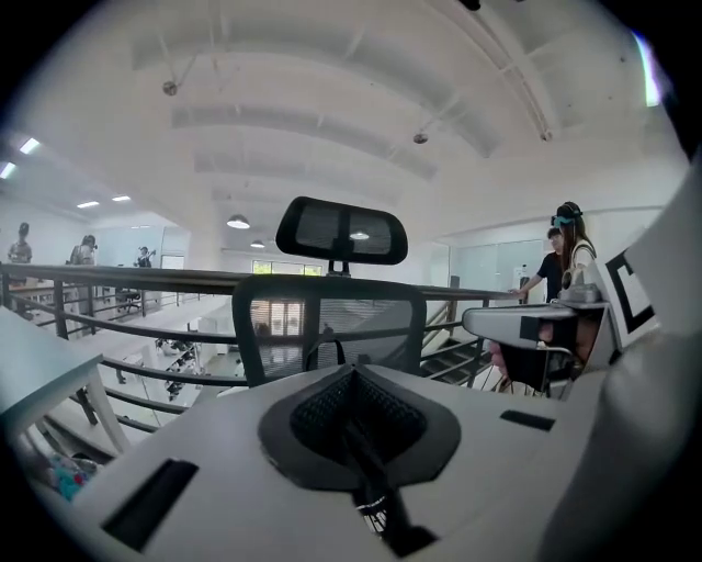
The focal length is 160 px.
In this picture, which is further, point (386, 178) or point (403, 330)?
point (386, 178)

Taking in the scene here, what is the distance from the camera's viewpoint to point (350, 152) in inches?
116.00

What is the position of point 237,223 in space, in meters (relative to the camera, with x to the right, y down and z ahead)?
(-2.566, -1.317, 3.239)

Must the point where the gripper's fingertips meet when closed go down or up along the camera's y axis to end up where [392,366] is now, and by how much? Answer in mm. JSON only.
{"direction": "down", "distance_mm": 211}

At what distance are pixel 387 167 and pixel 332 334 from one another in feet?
13.508

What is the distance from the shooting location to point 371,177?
371.0 cm

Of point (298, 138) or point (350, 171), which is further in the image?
point (350, 171)

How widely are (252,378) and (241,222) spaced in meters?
3.970

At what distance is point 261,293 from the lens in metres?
0.360

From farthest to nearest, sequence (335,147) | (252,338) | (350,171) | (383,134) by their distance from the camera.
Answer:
(350,171), (335,147), (383,134), (252,338)

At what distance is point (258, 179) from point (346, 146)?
237.1 cm

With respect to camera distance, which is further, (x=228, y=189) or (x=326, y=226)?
(x=228, y=189)

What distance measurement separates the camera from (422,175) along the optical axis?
3418mm

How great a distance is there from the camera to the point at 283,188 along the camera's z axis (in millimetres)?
3974

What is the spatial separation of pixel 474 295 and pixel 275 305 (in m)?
1.241

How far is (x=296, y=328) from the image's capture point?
395 mm

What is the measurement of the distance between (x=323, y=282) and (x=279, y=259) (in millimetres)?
6044

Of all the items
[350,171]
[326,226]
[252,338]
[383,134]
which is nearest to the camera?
[252,338]

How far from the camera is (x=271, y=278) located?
1.227 ft

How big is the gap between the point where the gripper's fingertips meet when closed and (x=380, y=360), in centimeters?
40.8

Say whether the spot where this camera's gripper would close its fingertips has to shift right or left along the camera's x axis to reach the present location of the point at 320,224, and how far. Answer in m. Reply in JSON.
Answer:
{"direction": "left", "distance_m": 0.088}

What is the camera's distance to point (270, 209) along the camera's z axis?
15.157 ft

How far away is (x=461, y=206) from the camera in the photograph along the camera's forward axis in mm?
3068

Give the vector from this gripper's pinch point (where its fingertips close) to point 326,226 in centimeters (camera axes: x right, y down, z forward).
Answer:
(-7.4, -20.4, 33.1)

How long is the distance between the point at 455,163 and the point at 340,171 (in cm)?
262.6

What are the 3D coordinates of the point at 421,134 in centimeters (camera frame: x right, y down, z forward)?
(91.5, -188.6, 161.7)

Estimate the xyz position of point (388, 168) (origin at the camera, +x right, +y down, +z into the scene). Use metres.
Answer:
(0.892, -2.620, 3.369)
